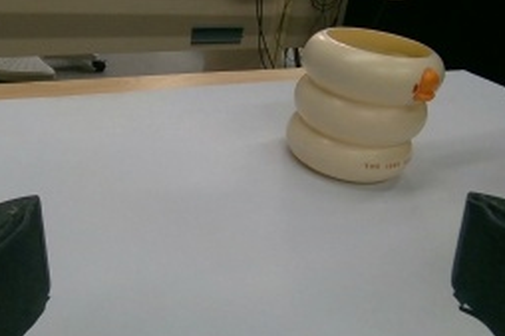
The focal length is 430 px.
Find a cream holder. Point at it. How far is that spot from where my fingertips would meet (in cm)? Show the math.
Where the fingertips would meet: at (242, 213), depth ≈ 11.4 cm
Cream holder: at (370, 82), depth ≈ 28.7 cm
Ahead = object depth - fingertip depth = 28.7 - 11.4 = 17.3 cm
Right of the fingertips ≈ 10.0 cm
Down from the fingertips ≈ -7.6 cm
Straight-line distance = √(ahead² + right² + down²) = √(17.3² + 10.0² + (-7.6)²) = 21.4 cm
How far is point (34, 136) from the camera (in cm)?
34.3
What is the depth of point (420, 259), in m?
0.27
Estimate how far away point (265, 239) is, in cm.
26.8
